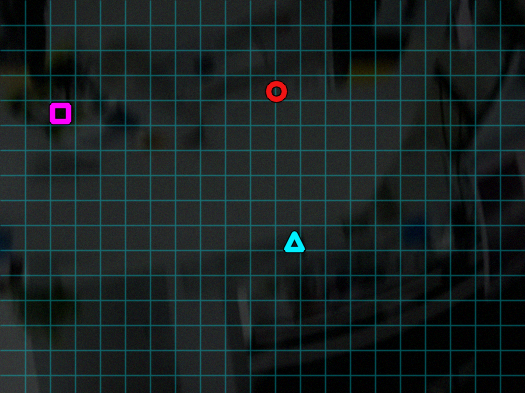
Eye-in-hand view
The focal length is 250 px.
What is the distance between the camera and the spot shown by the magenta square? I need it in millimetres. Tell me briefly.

Close to 204 mm.

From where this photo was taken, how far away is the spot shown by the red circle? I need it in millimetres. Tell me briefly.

Its depth is about 267 mm.

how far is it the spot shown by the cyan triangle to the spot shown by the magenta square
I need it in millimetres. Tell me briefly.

Close to 1219 mm.

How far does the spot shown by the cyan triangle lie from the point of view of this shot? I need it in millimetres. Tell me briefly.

About 1313 mm.

